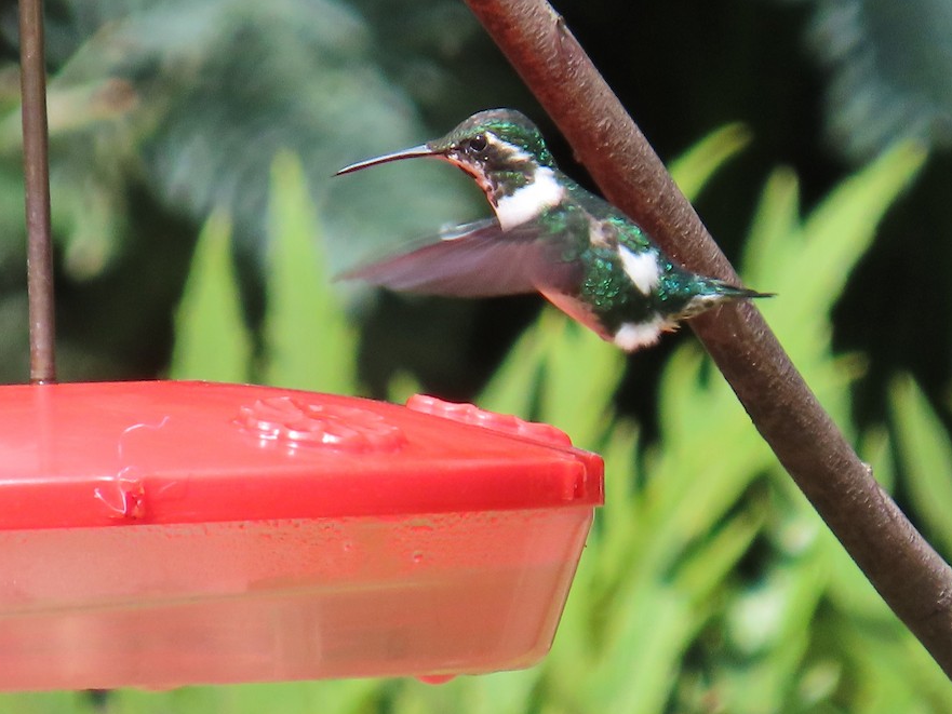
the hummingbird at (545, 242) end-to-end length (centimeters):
7.0
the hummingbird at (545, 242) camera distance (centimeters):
36.2
